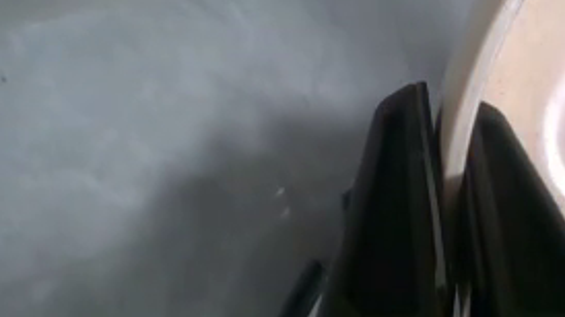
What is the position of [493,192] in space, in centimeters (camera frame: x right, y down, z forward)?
(3.4, 0.6, 10.5)

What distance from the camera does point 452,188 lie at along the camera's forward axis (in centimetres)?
11.1

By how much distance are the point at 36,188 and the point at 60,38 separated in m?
0.146

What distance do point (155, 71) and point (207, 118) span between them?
6.9 centimetres

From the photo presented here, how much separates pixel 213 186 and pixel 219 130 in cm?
5.8

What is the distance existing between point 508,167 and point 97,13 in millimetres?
629

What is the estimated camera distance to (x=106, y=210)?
27.39 inches

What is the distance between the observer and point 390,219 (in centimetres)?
9.8

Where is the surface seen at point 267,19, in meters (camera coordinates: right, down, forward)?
(-0.014, -0.147, 0.718)

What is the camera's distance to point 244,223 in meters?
0.723

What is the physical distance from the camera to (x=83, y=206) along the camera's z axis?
2.269ft

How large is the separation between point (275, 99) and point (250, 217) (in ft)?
0.415

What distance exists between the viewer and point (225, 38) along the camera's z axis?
27.99 inches

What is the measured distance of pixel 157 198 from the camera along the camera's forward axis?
705 mm

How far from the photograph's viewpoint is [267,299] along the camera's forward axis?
73.0 cm

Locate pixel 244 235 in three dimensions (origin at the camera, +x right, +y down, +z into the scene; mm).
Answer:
(-37, 81, 724)

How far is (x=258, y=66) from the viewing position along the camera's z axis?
2.359 ft

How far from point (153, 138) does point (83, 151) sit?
66 millimetres
